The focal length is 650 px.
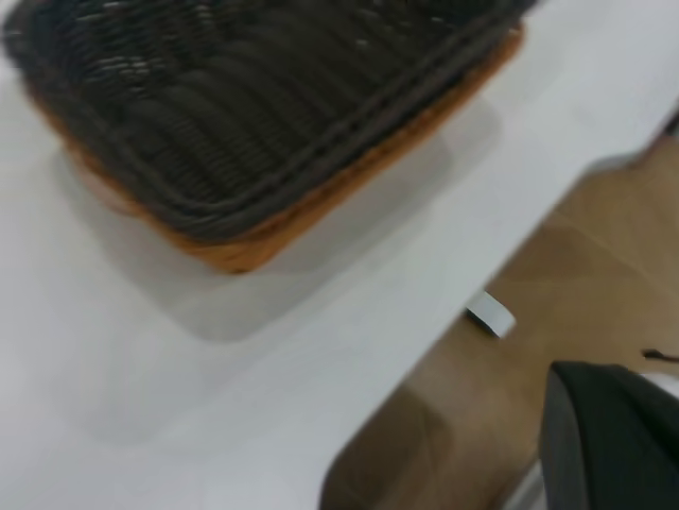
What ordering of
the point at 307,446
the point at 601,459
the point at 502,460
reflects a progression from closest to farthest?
the point at 601,459 → the point at 307,446 → the point at 502,460

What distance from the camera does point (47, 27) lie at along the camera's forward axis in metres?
0.374

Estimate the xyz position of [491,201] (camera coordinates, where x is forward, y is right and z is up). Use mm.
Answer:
(467, 104, 45)

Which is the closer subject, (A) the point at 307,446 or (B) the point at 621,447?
(B) the point at 621,447

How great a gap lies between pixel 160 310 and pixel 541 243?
1.064 metres

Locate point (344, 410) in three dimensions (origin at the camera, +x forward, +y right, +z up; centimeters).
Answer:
(39.2, -0.1, -8.9)

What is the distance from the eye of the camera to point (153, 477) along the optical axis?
1.195ft

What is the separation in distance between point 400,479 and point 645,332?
573 mm

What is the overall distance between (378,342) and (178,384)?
0.124 meters

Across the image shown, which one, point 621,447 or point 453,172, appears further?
point 453,172

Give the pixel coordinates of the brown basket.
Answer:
(264, 228)

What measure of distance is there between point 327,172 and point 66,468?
21.8cm

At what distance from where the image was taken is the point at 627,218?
1.385 meters

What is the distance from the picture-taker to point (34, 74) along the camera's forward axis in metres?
0.348

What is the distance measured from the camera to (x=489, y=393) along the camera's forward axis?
1191mm

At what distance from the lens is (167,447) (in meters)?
0.372

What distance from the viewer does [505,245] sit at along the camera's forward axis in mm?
452

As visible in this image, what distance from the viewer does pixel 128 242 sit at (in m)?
0.427
